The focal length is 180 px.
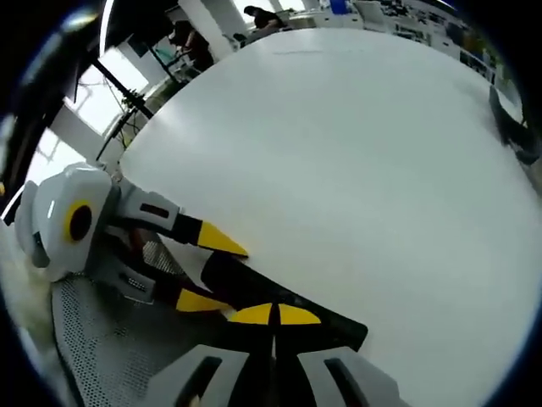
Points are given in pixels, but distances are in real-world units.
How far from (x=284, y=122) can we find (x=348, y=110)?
0.09 m

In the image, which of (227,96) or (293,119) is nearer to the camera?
(293,119)

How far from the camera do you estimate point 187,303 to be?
0.411 feet

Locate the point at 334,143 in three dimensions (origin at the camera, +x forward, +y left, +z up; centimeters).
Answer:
(18.1, -7.0, 8.3)

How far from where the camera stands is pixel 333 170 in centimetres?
16.9

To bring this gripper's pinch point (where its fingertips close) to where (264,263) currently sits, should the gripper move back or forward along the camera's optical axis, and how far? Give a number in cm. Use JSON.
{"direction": "forward", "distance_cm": 2.9}

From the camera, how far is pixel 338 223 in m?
0.15

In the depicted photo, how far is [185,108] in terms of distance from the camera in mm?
401

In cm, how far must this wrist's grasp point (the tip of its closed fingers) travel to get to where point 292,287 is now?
1.4

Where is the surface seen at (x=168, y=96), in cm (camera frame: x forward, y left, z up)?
(140.2, 117.5, 135.7)

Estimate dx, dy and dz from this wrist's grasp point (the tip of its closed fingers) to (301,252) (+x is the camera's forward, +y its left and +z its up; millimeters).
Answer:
(22, -13, 26)

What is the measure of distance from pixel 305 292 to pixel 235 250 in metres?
0.07

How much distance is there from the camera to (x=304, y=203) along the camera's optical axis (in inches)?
6.56

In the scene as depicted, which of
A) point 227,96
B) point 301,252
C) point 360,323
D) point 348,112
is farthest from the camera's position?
point 227,96

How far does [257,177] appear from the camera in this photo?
19.8cm

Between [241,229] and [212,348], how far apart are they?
0.13 meters

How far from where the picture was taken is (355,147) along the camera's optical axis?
0.17 meters

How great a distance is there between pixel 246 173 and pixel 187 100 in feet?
1.52

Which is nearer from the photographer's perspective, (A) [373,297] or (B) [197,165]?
(A) [373,297]

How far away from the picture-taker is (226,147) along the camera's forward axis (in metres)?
0.24

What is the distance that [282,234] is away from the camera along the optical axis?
0.16 meters

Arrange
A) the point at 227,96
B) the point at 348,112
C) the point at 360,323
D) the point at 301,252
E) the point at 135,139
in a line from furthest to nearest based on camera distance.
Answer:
the point at 135,139 > the point at 227,96 > the point at 348,112 > the point at 301,252 > the point at 360,323

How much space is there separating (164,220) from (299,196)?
124 millimetres

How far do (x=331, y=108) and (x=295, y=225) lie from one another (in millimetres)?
175

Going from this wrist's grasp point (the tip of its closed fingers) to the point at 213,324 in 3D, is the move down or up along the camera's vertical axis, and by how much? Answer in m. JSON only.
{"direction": "down", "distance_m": 0.047}

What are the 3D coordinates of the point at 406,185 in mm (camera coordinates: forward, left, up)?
(137, -129, 31)

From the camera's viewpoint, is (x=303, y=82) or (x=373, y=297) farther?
(x=303, y=82)
